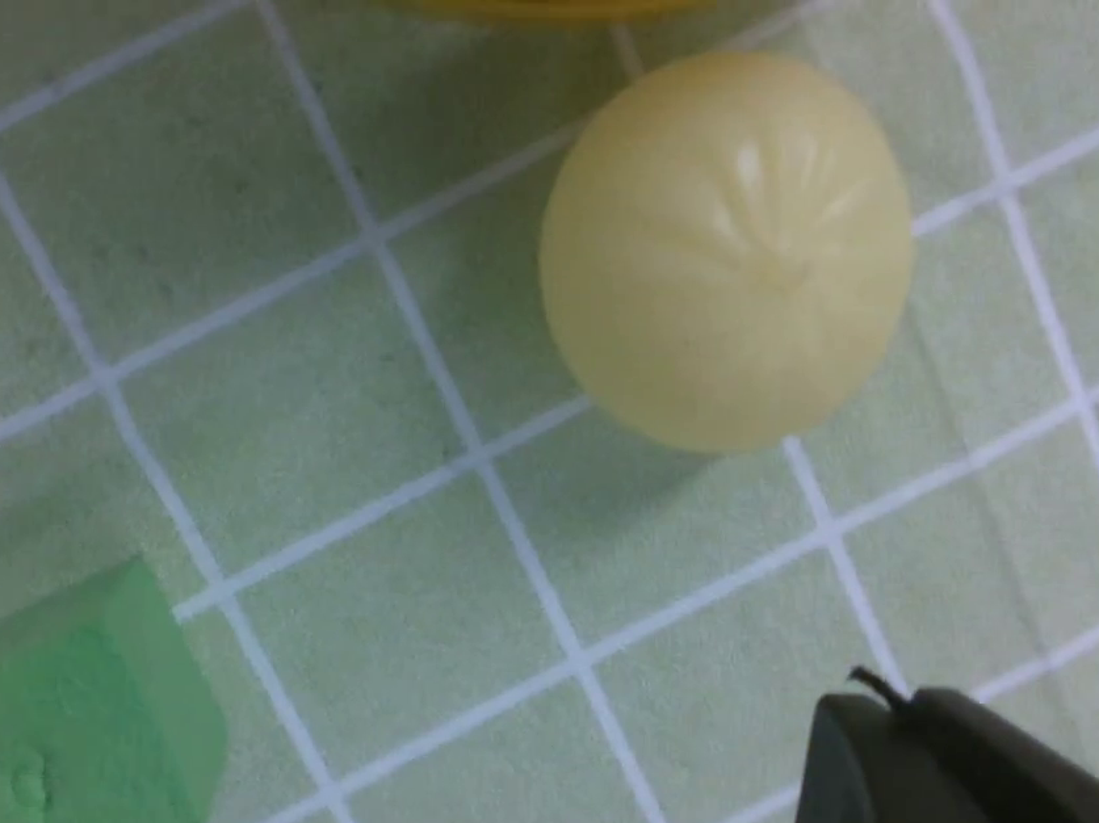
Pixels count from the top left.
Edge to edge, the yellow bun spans 5.0 cm.
